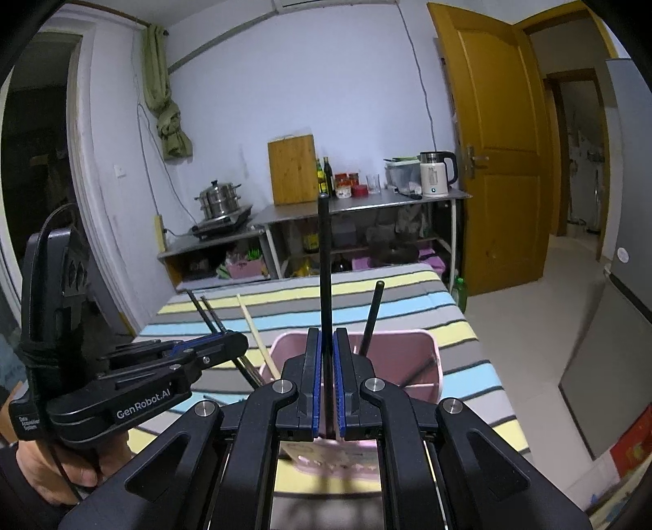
### Do you think point x=500, y=135 or point x=396, y=119 is closer to the camera?
Point x=500, y=135.

### Would you say point x=138, y=428 is behind point x=460, y=288, depth-wise, from the camera's view?
No.

### What's the 3D distance point x=138, y=428 to point x=251, y=419?
40.8 centimeters.

### I'd like the distance from the camera to point x=464, y=149.
107.5 centimeters.

### Q: distance between point x=464, y=149 and point x=500, y=135?
28.8 centimeters.

### please estimate depth for point x=268, y=305
55.4 centimeters.

### What's the range from the camera to point x=251, y=419?
6.0 centimeters.

